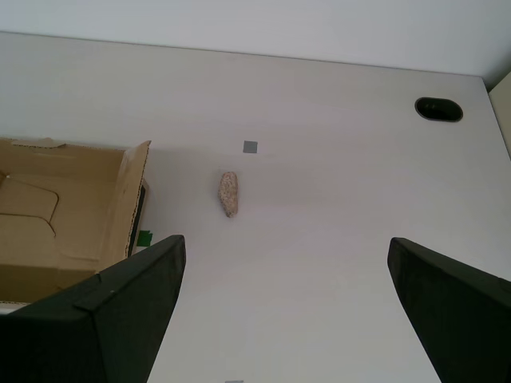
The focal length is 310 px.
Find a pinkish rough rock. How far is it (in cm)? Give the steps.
Position in the image: (227, 191)
Edge pixels: (227, 172), (227, 216)
Span in pixels = 216 - 172 = 44 px
Physical span ≈ 6.9 cm
Distance from the camera = focal length * physical span / span in pixels = 310 * 6.9 / 44 = 48.6 cm
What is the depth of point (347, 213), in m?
0.517
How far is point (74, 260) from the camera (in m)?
0.442
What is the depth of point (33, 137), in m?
0.530
